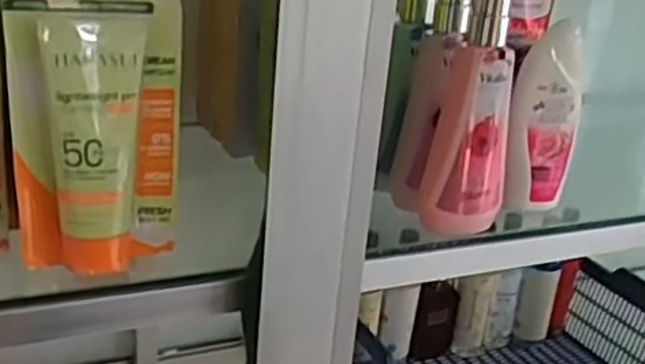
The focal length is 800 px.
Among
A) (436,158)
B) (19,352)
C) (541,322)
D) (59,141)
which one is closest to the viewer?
(59,141)

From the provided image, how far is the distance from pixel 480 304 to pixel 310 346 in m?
0.42

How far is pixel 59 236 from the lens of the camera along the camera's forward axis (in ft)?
1.31

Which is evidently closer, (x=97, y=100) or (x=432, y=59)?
(x=97, y=100)

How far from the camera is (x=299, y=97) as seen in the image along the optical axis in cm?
38.3

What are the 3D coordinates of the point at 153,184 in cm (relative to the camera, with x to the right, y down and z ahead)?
(-8.8, 0.2, 42.1)

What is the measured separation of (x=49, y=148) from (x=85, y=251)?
0.183ft

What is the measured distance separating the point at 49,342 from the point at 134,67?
458mm

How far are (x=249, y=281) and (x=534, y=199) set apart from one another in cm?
24.1

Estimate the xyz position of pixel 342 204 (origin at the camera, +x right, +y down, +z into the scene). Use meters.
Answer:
(0.010, 0.012, 0.414)

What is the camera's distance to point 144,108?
1.330ft

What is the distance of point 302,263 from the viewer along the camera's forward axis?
0.42 m

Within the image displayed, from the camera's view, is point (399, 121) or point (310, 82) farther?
point (399, 121)

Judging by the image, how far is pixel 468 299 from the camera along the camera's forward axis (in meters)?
0.81

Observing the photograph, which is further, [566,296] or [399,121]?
[566,296]

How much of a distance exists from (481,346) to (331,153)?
510 mm

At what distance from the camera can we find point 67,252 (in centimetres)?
40.3

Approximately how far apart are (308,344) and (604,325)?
0.52m

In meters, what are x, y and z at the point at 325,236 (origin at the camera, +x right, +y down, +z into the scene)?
(0.002, 0.029, 0.416)

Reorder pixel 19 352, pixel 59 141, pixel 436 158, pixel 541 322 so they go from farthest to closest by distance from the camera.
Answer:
1. pixel 541 322
2. pixel 19 352
3. pixel 436 158
4. pixel 59 141

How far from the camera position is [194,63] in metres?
0.68

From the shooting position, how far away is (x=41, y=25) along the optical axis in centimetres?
36.1

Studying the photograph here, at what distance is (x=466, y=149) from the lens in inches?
19.29
